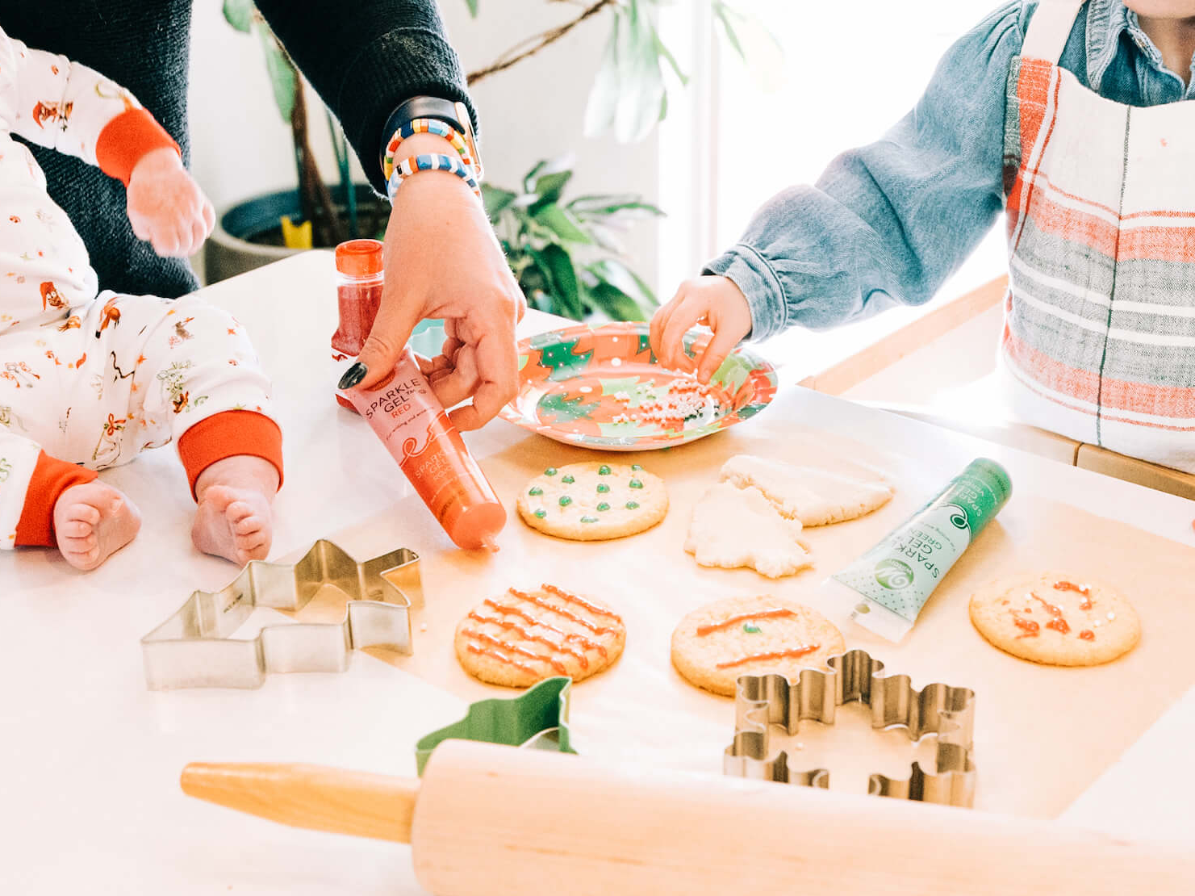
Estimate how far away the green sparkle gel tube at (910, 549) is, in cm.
85.4
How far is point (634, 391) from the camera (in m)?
1.10
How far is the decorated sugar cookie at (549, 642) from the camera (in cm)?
78.9
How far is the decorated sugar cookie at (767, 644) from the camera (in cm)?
79.7
